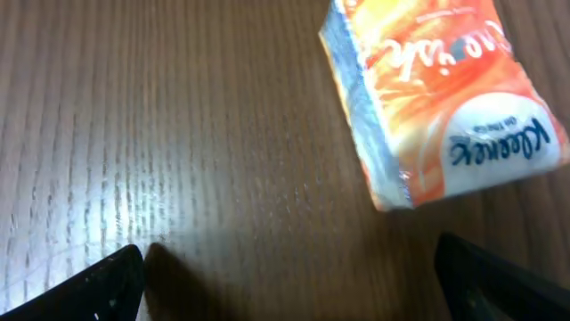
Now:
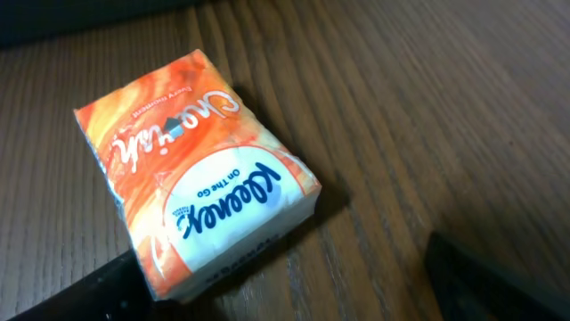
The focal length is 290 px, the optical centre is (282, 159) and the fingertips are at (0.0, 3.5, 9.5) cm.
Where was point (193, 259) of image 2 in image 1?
[454, 185]
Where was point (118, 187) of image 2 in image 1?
[380, 90]
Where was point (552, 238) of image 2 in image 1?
out of view
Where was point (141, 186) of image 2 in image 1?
[410, 98]
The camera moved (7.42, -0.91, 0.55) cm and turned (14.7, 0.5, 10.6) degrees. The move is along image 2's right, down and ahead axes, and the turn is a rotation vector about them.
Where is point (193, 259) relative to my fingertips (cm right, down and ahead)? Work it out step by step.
Same point in image 1: (454, 185)
Lens distortion: small
Corrected for the turn = (454, 185) rotated by (-14.7, -0.5, -10.6) degrees = (467, 229)
Disparity in x = 467 − 193 = 274 px
Pixels from centre = 467 − 282 = 185 px
Depth = (focal length × move right − pixels from centre × move ahead) / disparity = (290 × 7.42 − 185 × 0.55) / 274 = (2151.8 − 101.75) / 274 = 2050.05 / 274 = 7.5 cm
Right of the camera = (x − centre x) × depth / focal length = (193 − 282) × 7.5 / 290 = -2.3 cm
Down from the camera = (y − centre y) × depth / focal length = (259 − 159) × 7.5 / 290 = 2.6 cm
Offset = (right, down, depth) − fingertips = (-2.3, 2.6, 7.5) − (0.0, 3.5, 9.5) = (-2.3, -0.9, -2.0) cm
Would the fingertips close on that exact spot? maybe
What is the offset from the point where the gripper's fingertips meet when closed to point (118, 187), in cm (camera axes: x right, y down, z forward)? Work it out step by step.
Same point in image 1: (380, 90)
Lens distortion: small
Corrected for the turn = (380, 90) rotated by (-14.7, -0.5, -10.6) degrees = (367, 149)
Disparity in x = 367 − 118 = 249 px
Pixels from centre = 367 − 282 = 85 px
Depth = (focal length × move right − pixels from centre × move ahead) / disparity = (290 × 7.42 − 85 × 0.55) / 249 = (2151.8 − 46.75) / 249 = 2105.05 / 249 = 8.5 cm
Right of the camera = (x − centre x) × depth / focal length = (118 − 282) × 8.5 / 290 = -4.8 cm
Down from the camera = (y − centre y) × depth / focal length = (187 − 159) × 8.5 / 290 = 0.8 cm
Offset = (right, down, depth) − fingertips = (-4.8, 0.8, 8.5) − (0.0, 3.5, 9.5) = (-4.8, -2.7, -1.0) cm
Would the fingertips close on that exact spot? no
